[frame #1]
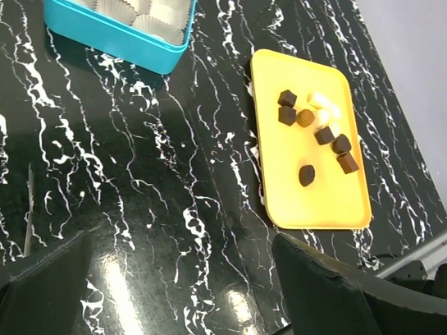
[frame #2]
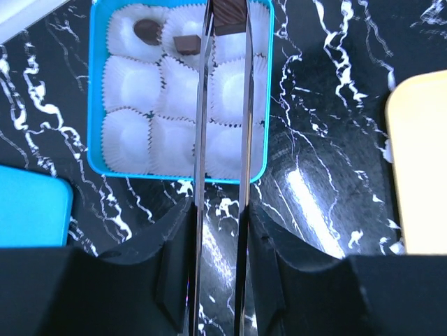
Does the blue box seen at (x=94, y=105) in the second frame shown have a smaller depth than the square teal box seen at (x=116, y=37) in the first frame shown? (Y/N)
Y
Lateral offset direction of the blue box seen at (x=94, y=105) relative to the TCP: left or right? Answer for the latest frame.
left
